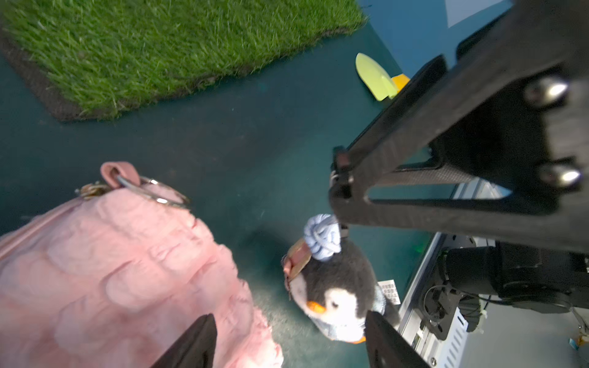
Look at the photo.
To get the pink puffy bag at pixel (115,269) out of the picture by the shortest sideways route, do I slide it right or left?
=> left
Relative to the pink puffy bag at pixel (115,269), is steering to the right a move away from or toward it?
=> away from
